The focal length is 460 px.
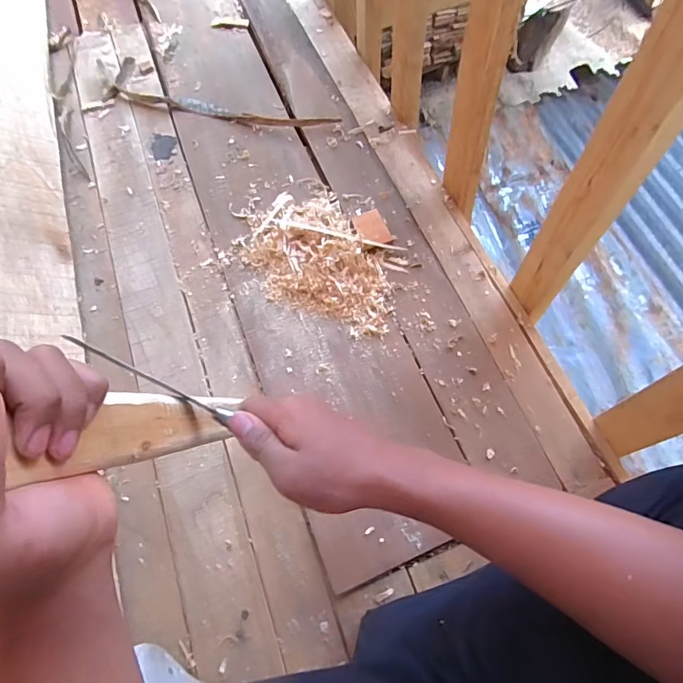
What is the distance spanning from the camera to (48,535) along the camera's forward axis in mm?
182

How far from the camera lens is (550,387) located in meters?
0.579

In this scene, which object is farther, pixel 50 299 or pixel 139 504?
pixel 50 299

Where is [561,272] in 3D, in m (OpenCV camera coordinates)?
(0.257, -0.081, 0.533)

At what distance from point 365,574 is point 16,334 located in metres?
0.513

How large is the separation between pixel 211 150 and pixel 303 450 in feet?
2.095

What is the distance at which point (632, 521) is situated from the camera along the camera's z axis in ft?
0.945

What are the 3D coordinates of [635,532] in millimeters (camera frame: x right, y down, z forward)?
(179, 117, 279)

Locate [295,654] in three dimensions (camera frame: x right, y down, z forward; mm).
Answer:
(-48, 324, 474)

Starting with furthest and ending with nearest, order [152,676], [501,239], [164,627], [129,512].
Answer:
[501,239] → [129,512] → [164,627] → [152,676]

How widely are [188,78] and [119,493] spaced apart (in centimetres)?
74.1

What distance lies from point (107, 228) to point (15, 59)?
403 mm

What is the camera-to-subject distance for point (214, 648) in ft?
1.561

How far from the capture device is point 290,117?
0.796m

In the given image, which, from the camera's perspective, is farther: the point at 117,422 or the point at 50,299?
the point at 50,299

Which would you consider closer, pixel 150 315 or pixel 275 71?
pixel 150 315

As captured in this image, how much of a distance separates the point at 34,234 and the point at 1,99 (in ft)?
0.933

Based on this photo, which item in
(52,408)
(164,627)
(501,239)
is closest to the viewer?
(52,408)

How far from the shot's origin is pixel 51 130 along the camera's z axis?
30.63 inches

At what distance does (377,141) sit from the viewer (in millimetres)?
760

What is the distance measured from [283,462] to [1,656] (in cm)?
16.4

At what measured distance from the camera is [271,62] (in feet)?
2.831

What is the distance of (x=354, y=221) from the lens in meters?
0.680
